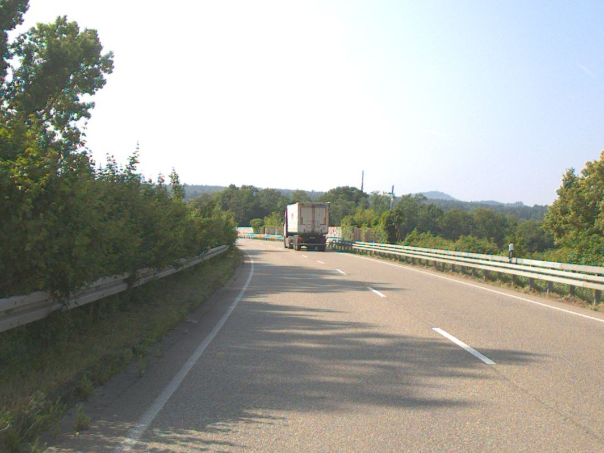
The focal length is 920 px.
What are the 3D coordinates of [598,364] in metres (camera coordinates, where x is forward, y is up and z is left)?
(11.08, -1.60, -3.63)

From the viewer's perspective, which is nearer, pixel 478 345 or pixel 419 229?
pixel 478 345

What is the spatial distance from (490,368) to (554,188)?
52097 millimetres

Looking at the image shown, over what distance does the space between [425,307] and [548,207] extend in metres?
43.1

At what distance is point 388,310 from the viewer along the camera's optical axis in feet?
61.0

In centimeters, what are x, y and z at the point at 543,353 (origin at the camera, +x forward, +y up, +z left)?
(1205, -161, -321)

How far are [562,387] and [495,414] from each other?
70.5 inches

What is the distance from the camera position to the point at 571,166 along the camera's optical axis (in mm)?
60965

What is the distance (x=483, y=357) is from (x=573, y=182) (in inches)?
2035

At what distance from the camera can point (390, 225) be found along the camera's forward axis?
3003 inches

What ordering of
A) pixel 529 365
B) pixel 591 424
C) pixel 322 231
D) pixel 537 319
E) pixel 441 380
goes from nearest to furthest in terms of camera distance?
pixel 591 424 → pixel 441 380 → pixel 529 365 → pixel 537 319 → pixel 322 231

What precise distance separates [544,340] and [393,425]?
6.92 m

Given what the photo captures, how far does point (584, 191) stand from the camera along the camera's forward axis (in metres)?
61.5

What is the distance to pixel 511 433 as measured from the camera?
715 cm

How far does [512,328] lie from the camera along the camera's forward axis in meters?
15.3

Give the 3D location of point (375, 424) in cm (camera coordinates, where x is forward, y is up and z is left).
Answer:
(744, -154, -60)

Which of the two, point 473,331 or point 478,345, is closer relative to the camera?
point 478,345

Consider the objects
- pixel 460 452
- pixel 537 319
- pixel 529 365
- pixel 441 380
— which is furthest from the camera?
pixel 537 319

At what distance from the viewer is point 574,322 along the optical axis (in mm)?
16744

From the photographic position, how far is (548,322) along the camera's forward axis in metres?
16.7

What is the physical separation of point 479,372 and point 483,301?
1170cm

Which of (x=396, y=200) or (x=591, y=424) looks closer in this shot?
(x=591, y=424)

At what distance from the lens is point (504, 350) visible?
12391 mm
